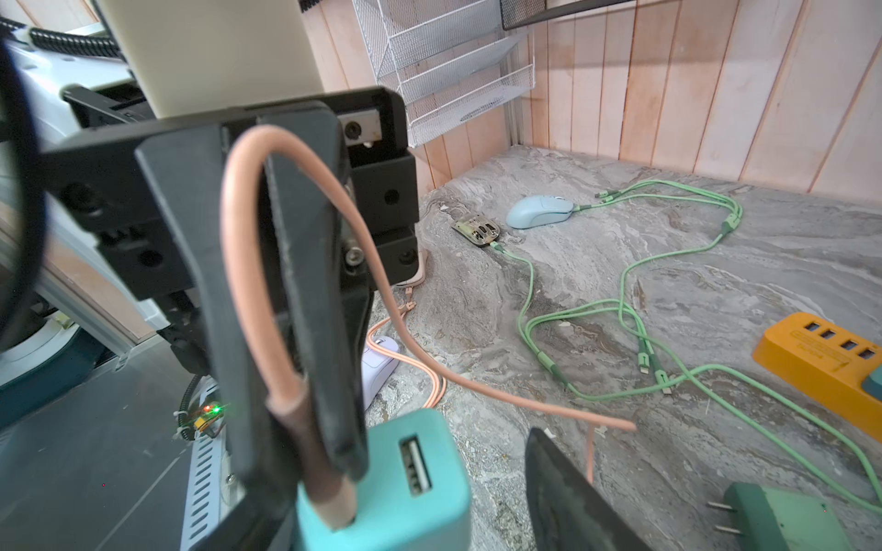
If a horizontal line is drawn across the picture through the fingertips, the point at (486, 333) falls above it.
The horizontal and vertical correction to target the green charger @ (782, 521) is 22cm to the right and 13cm down.
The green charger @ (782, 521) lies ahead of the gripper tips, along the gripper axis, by 5cm.
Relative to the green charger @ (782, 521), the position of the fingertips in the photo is higher.
